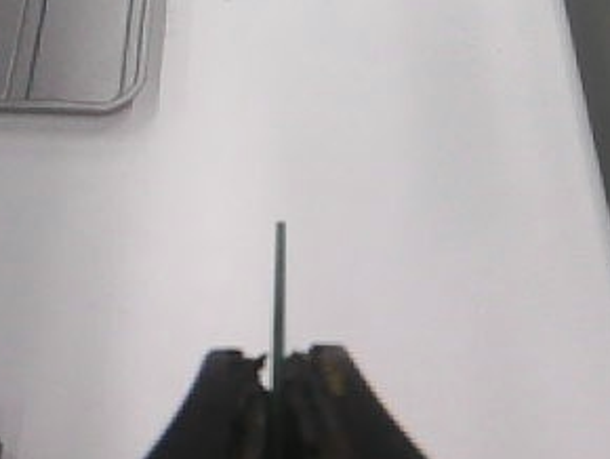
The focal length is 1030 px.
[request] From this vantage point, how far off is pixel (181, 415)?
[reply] Roughly 10.9 cm from the viewpoint.
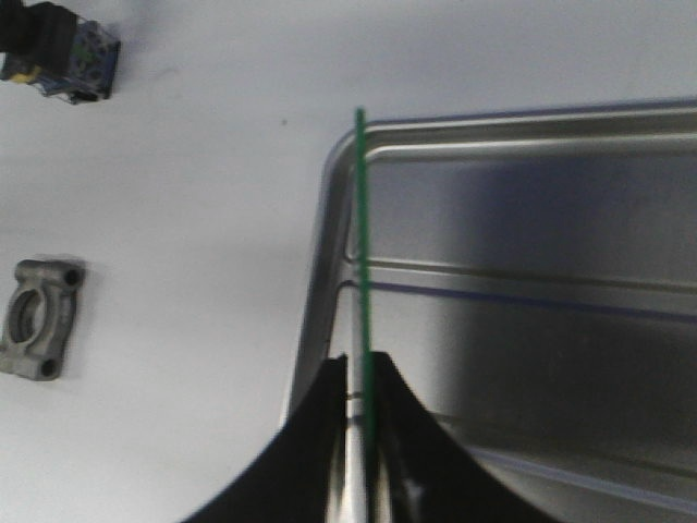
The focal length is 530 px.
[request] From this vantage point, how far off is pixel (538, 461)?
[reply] Roughly 14.7 cm from the viewpoint.
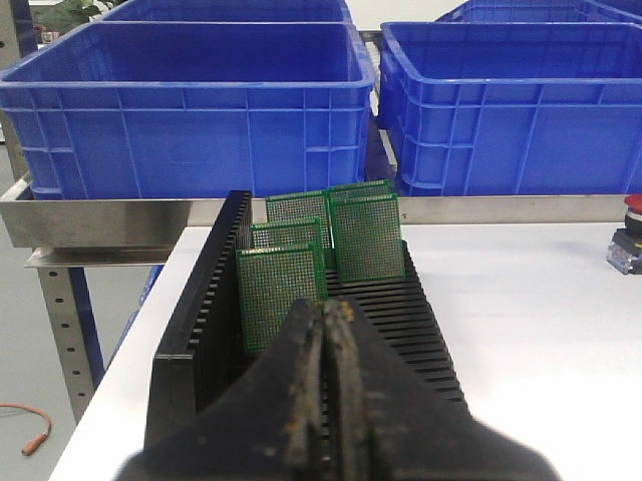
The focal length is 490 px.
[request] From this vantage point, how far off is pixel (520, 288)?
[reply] Roughly 48.8 cm from the viewpoint.
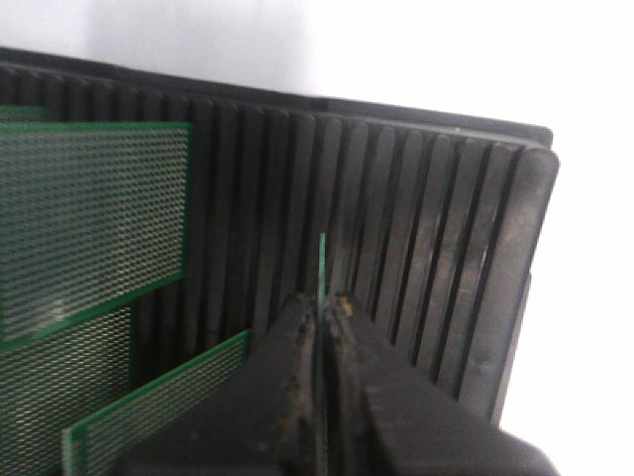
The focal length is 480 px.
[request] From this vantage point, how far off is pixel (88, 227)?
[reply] Roughly 15.0 cm from the viewpoint.
